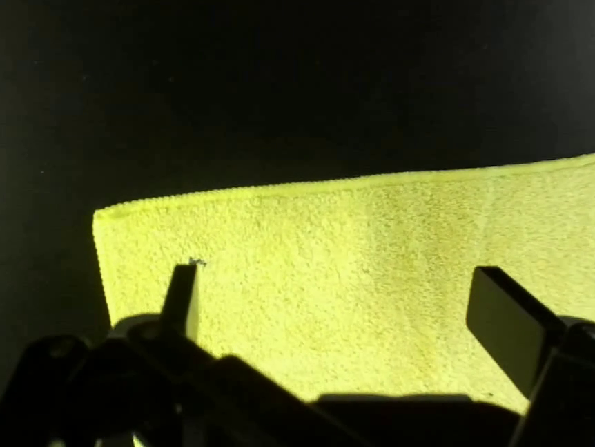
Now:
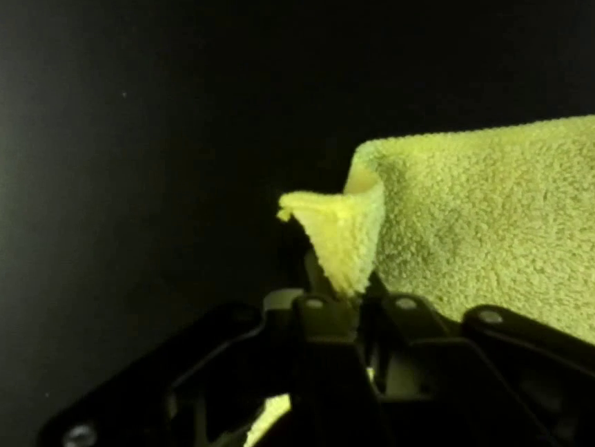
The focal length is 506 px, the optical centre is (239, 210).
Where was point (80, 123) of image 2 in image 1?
[13, 188]
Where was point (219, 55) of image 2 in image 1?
[111, 141]
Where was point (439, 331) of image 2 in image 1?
on the gripper
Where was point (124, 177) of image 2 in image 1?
[46, 224]
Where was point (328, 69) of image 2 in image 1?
[186, 149]
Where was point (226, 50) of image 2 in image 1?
[116, 138]
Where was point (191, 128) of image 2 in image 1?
[93, 189]
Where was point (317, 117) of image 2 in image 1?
[180, 180]
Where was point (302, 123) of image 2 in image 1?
[171, 184]
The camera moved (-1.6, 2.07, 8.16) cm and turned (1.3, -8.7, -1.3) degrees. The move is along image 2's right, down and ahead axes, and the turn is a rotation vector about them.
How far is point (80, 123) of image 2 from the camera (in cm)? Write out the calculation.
Match in image 1: (13, 188)
Lens distortion: small
Without the rotation = (13, 188) rotated by (-1.3, 8.7, 1.3) degrees = (100, 196)
Parallax in y = 196 − 123 = 73 px
Pixels from centre = 196 − 210 = -14 px
Depth = (focal length × move down − pixels from centre × move ahead) / parallax = (506 × 2.07 − (-14) × 8.16) / 73 = (1047.42 − (-114.24)) / 73 = 1161.66 / 73 = 15.9 cm
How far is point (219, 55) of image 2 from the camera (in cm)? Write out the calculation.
Match in image 1: (111, 141)
Lens distortion: small
Without the rotation = (111, 141) rotated by (-1.3, 8.7, 1.3) degrees = (192, 152)
Parallax in y = 152 − 55 = 97 px
Pixels from centre = 152 − 210 = -58 px
Depth = (focal length × move down − pixels from centre × move ahead) / parallax = (506 × 2.07 − (-58) × 8.16) / 97 = (1047.42 − (-473.28)) / 97 = 1520.7 / 97 = 15.7 cm
